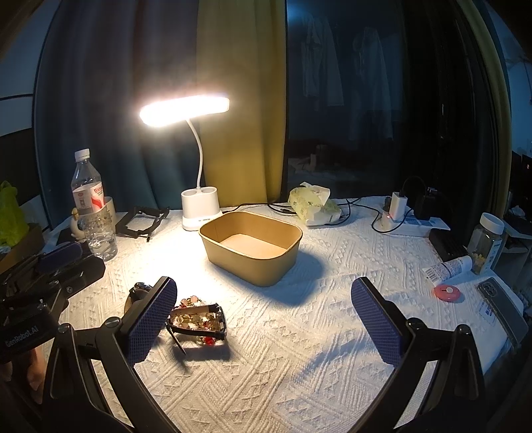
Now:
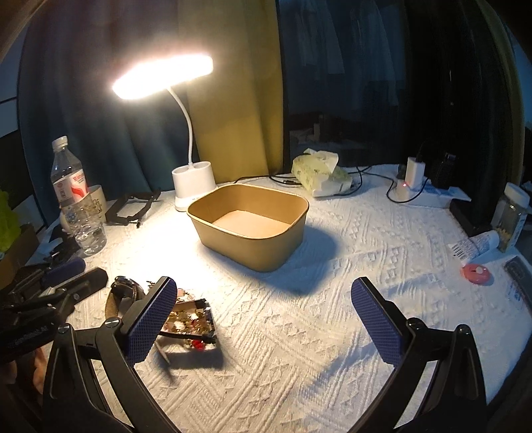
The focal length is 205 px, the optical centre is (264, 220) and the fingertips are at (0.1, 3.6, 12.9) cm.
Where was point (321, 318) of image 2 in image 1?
[308, 324]
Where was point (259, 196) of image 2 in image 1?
[259, 222]
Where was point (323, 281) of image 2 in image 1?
[311, 295]
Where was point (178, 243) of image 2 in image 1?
[187, 259]
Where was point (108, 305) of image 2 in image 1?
[126, 307]
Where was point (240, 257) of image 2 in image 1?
[243, 274]
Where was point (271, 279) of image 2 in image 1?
[269, 292]
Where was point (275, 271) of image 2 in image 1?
[272, 286]
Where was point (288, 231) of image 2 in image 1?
[285, 254]
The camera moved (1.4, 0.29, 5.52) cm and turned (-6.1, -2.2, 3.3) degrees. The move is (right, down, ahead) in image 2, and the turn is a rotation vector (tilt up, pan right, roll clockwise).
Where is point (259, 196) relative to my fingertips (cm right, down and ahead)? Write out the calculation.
In image 1: (259, 222)
Lens distortion: small
Without the rotation = (259, 222) rotated by (6.1, 2.2, -3.3) degrees = (266, 200)
Disparity in x = 266 - 259 = 7 px, too small to triangulate
Depth: about 32.3 cm
Right of the camera: about -0.9 cm
Down from the camera: about -3.9 cm
From the fingertips = (right, down, depth) - fingertips = (-0.9, -3.9, 32.3) - (0.1, 3.6, 12.9) = (-1.0, -7.5, 19.4) cm
If I closed now, would that point be between the fingertips? no
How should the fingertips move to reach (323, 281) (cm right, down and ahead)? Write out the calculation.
In image 1: (311, 295)
Lens distortion: too large to triangulate
Depth: about 21.7 cm
Right of the camera: about 6.5 cm
Down from the camera: about 6.8 cm
From the fingertips = (right, down, depth) - fingertips = (6.5, 6.8, 21.7) - (0.1, 3.6, 12.9) = (6.4, 3.2, 8.8) cm
If I closed now, would that point be between the fingertips? no
